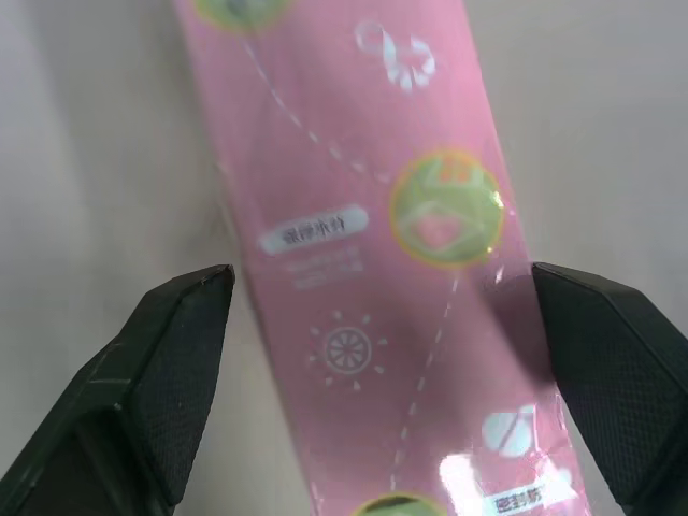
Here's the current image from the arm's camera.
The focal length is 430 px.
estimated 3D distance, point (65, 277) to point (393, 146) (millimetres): 91
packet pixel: (376, 247)
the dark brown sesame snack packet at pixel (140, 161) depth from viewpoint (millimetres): Not in this picture
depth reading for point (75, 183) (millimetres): 113
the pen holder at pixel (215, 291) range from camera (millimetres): Not in view
